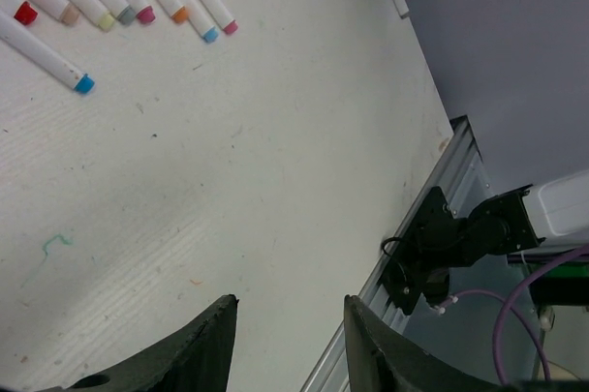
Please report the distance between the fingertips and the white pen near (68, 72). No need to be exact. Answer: 204 millimetres
